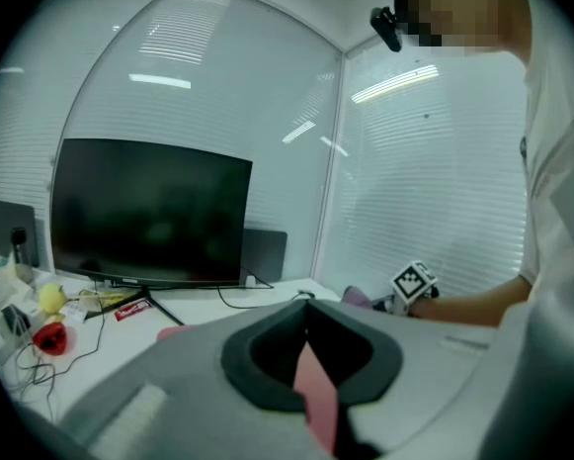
What is the true 3D distance from pixel (232,158) to pixel (362,257)?
Options: 127.8 cm | 64.2 cm | 254.1 cm | 505.3 cm
Answer:
64.2 cm
Give the depth of pixel (197,303) relative to the camera.
Options: 47.2 cm | 88.5 cm
Answer:
47.2 cm
How far is pixel (210,124) located from pixel (178,141)?
Options: 23.9 cm | 14.4 cm | 66.4 cm | 39.9 cm
Answer:
14.4 cm
Which of pixel (232,158) and pixel (362,257) is at the greater distance from the camera?
Options: pixel (362,257) | pixel (232,158)
Answer:
pixel (362,257)
